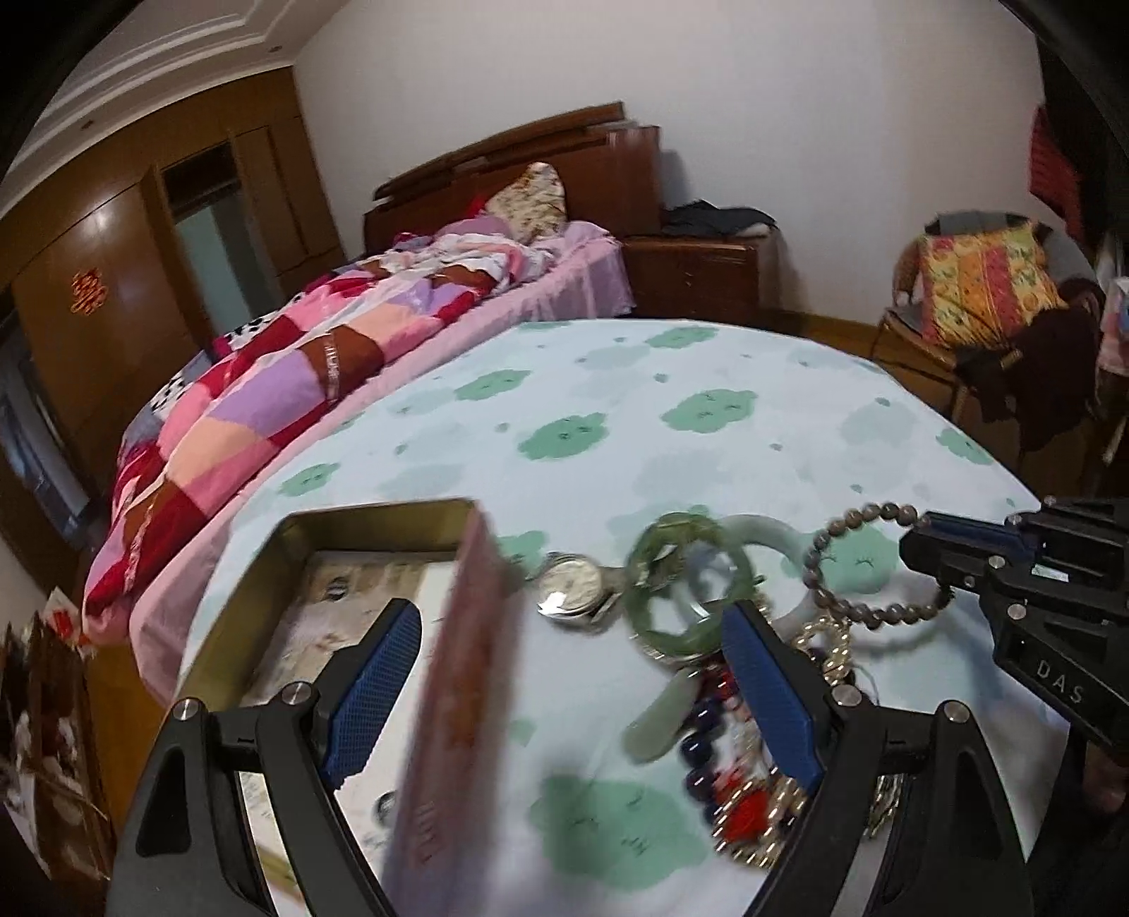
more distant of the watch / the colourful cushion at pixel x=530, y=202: The colourful cushion.
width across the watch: 1.6 in.
